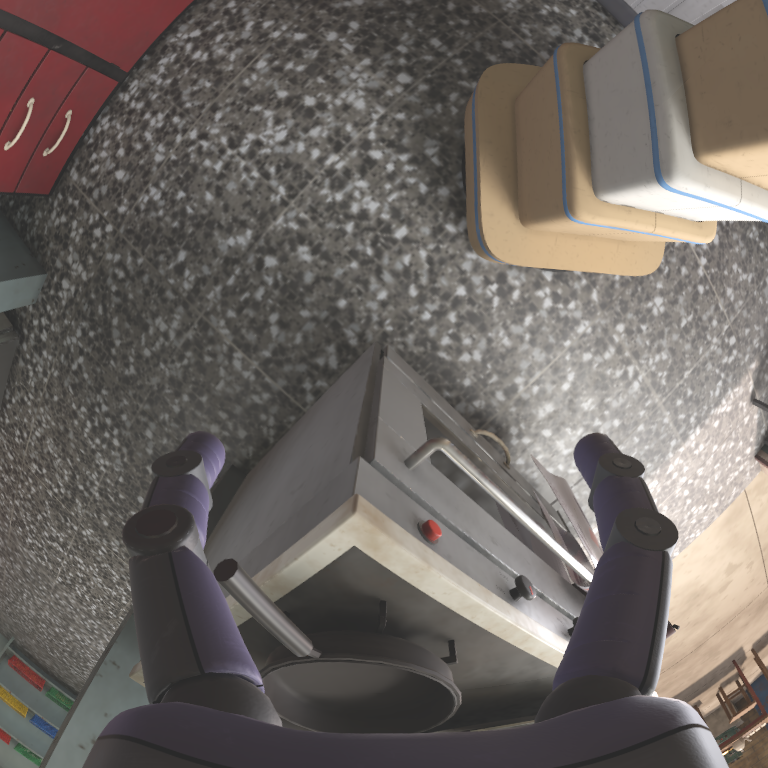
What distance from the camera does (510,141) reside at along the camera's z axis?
0.73 meters

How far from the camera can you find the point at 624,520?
80 millimetres

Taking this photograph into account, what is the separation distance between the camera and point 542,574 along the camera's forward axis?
1.797ft

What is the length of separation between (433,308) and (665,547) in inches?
39.97

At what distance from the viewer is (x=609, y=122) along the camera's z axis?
0.41m

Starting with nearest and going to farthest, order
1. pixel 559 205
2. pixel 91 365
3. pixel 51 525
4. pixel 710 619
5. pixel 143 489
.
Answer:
pixel 559 205
pixel 91 365
pixel 143 489
pixel 51 525
pixel 710 619

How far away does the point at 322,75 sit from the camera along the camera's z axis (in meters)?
0.84

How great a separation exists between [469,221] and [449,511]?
0.74 m

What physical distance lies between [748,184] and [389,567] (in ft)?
2.03

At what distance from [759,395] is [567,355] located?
1.01 m

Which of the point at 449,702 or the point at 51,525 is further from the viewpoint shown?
the point at 51,525

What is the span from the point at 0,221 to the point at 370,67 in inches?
57.76

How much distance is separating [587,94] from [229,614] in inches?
28.62

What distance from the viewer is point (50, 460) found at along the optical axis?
1275 mm

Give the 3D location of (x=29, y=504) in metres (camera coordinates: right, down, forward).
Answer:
(-1.829, 0.622, 1.380)

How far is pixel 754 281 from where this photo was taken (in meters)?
0.96

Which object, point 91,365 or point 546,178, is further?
point 91,365

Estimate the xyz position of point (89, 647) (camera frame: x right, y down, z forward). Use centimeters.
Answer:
(-211.8, 189.5, 181.2)

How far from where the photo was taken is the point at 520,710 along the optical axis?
42.1 cm

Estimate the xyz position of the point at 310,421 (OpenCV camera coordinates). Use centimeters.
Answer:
(-16.6, 8.5, 87.5)

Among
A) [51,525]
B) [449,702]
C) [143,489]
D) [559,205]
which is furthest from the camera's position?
[51,525]

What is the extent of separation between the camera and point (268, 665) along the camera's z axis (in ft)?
0.92

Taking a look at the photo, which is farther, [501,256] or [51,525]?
[51,525]
